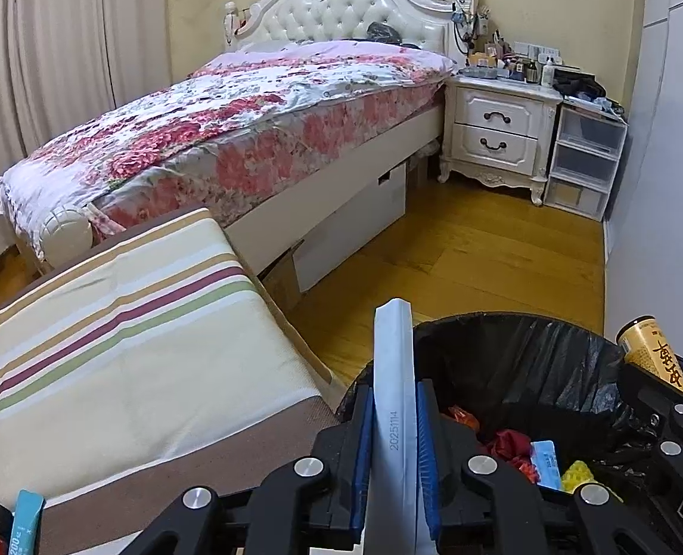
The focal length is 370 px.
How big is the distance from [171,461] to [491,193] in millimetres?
1791

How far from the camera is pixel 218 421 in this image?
15.6cm

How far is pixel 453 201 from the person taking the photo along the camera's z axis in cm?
161.2

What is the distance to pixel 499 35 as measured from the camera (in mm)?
1497

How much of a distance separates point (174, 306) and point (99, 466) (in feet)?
0.38

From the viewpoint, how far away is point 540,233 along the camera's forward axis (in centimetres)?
136.5

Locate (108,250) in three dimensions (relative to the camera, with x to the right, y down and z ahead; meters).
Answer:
(-0.229, -0.030, 0.305)

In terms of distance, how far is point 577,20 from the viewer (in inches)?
48.16

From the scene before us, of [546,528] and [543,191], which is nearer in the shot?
[546,528]

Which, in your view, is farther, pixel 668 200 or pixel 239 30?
pixel 239 30

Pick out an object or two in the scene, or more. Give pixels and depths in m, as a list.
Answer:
- black-lined trash bin (515, 358): 0.283 m
- gold bottle (655, 356): 0.107 m
- flat grey packet (395, 418): 0.100 m

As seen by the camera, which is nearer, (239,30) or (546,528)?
(546,528)

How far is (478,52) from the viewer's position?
1574 millimetres

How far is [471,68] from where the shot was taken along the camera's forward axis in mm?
1500

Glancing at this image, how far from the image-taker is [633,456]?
7.24 inches

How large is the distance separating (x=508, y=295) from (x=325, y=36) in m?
1.93

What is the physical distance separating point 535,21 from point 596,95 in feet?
1.91

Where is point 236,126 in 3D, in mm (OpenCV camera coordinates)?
(-231, -323, 715)
